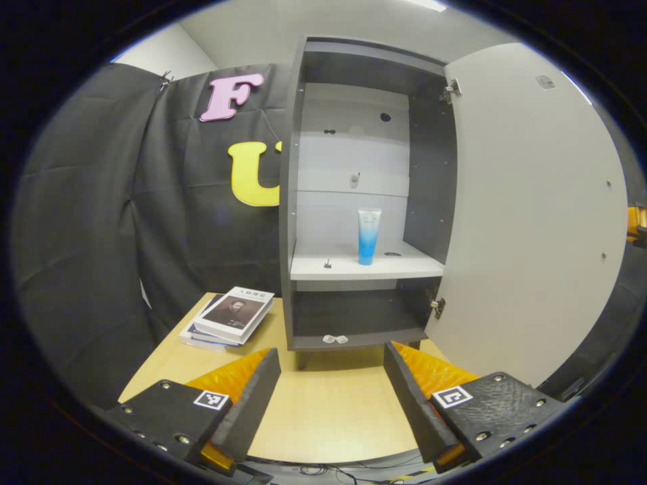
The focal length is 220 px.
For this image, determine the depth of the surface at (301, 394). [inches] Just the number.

17.3

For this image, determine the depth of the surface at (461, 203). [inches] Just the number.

15.8

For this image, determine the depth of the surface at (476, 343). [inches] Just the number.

12.2

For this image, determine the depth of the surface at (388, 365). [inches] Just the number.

5.1

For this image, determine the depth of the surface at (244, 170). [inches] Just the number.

35.2

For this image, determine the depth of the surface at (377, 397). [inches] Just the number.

16.6

